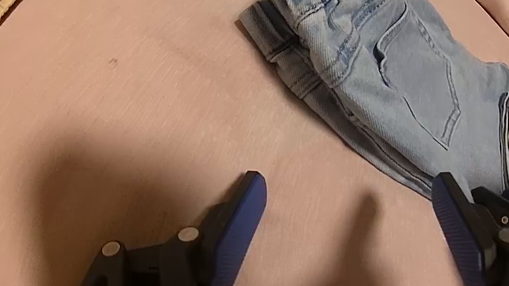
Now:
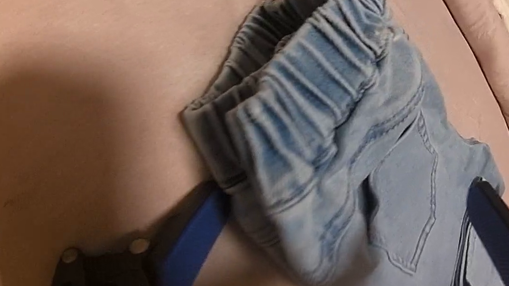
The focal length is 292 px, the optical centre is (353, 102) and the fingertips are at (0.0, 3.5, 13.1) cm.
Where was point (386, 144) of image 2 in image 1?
[381, 19]
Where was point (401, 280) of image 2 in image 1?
[435, 147]
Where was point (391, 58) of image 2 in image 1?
out of view
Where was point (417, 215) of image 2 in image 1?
[438, 105]
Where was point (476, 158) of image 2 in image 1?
[496, 76]
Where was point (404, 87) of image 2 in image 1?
out of view
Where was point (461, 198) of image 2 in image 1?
[492, 112]
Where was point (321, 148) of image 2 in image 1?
out of view
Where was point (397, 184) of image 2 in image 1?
[411, 74]
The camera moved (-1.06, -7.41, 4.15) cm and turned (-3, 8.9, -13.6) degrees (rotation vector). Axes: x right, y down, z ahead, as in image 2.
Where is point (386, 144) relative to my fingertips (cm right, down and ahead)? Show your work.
In image 1: (381, 19)
Lens distortion: small
Without the rotation = (381, 19) rotated by (3, -8.9, 13.6) degrees = (357, 7)
Shift in y = 7 - 144 = -137 px
Pixels from centre = 7 - 102 = -95 px
Depth = (focal length * move down - pixels from centre * move ahead) / shift = (292 * (-7.41) - (-95) * 4.15) / (-137) = (-2163.72 - (-394.25)) / (-137) = -1769.47 / (-137) = 12.9 cm
Right of the camera = (x - centre x) * depth / focal length = (386 - 353) * 12.9 / 292 = 1.5 cm
Down from the camera = (y - centre y) * depth / focal length = (144 - 102) * 12.9 / 292 = 1.9 cm
From the fingertips = (right, down, depth) - fingertips = (1.5, 1.9, 12.9) - (0.0, 3.5, 13.1) = (1.5, -1.6, -0.2) cm
Is that point where the fingertips would close? maybe
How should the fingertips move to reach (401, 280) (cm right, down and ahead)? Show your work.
In image 1: (435, 147)
Lens distortion: too large to triangulate
Estimated depth: about 14.3 cm
Right of the camera: about 2.8 cm
Down from the camera: about 10.2 cm
From the fingertips = (right, down, depth) - fingertips = (2.8, 10.2, 14.3) - (0.0, 3.5, 13.1) = (2.8, 6.7, 1.2) cm
Is that point where the fingertips would close? no
